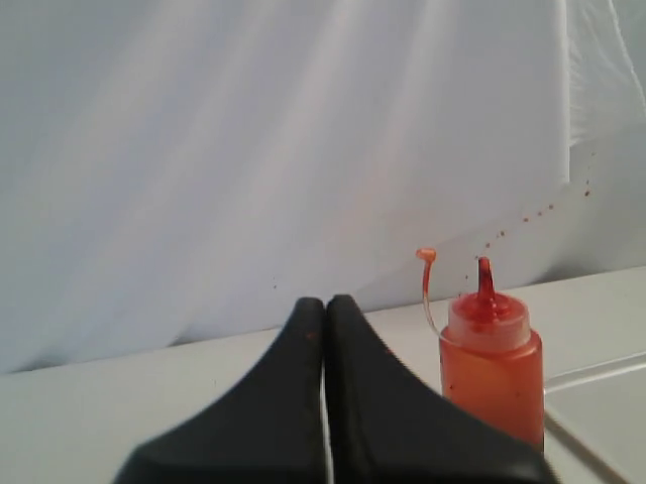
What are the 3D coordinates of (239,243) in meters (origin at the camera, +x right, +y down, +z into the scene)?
(-0.119, 0.034, 0.722)

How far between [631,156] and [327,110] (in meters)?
0.49

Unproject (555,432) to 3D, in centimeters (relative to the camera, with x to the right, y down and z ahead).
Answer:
(21.7, 19.7, 46.6)

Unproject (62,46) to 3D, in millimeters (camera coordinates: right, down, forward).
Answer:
(-325, -217, 629)

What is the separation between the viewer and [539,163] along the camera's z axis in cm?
74.8

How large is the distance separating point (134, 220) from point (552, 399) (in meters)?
0.56

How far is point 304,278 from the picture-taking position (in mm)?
751

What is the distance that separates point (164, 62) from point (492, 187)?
49.6cm

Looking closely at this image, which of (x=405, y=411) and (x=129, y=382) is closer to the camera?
(x=405, y=411)

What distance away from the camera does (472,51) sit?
69.4cm

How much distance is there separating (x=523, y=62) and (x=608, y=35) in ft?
0.48

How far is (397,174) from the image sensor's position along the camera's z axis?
72.5cm

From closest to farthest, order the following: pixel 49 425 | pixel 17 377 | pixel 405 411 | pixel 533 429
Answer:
pixel 405 411 → pixel 533 429 → pixel 49 425 → pixel 17 377

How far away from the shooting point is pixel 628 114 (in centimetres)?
76.8

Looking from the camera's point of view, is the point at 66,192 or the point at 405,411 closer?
the point at 405,411

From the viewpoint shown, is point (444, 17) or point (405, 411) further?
point (444, 17)

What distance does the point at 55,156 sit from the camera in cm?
66.0

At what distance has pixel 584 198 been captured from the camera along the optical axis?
0.79m

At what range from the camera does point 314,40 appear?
0.66m

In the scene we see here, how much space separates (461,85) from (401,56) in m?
0.10

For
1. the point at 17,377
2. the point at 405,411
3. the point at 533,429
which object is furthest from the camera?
the point at 17,377

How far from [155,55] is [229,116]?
0.385ft

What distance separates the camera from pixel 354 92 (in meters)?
0.69
